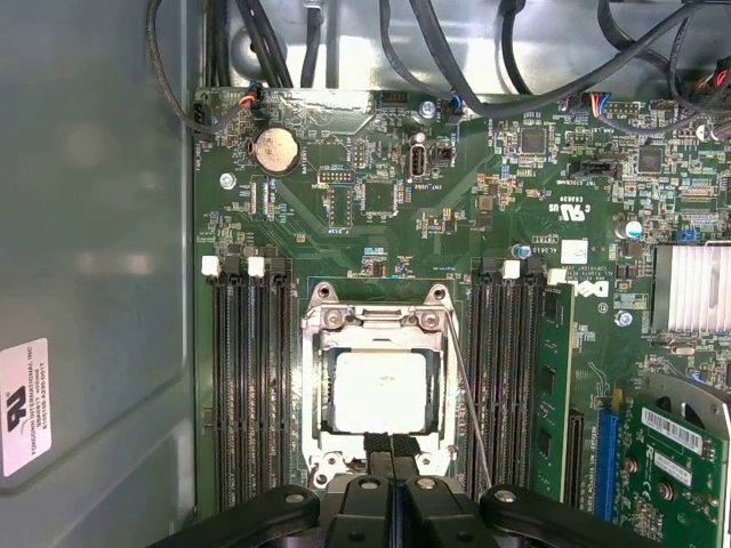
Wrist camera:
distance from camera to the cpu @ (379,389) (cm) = 21.8
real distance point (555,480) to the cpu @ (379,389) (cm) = 8.9
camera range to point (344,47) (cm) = 22.9
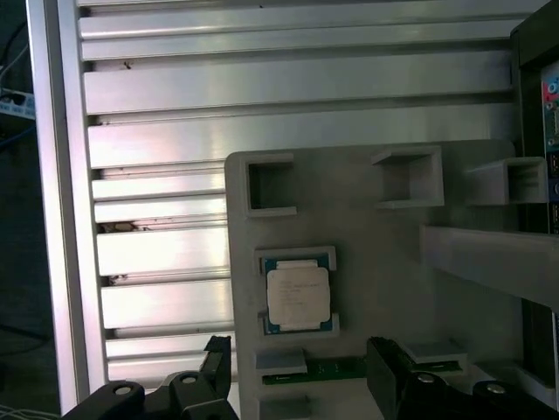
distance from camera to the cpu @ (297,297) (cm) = 23.9
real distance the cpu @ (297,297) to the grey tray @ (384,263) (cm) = 7.1
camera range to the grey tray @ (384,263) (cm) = 25.5
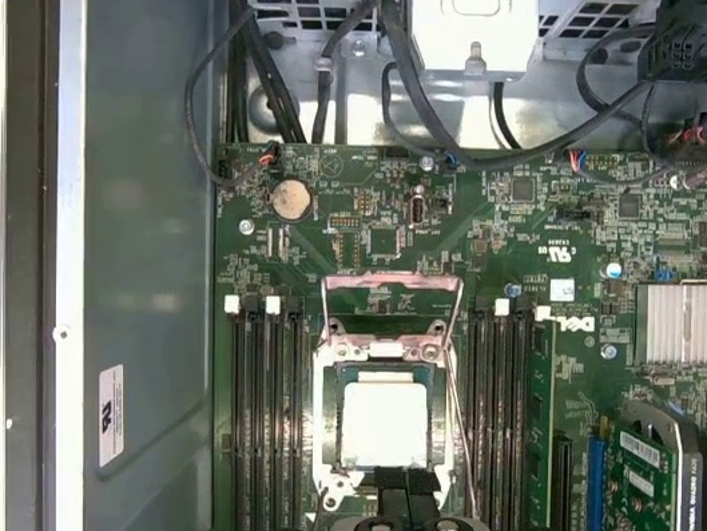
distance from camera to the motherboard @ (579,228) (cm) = 28.1
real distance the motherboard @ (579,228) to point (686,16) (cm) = 11.1
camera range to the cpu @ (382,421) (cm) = 27.3
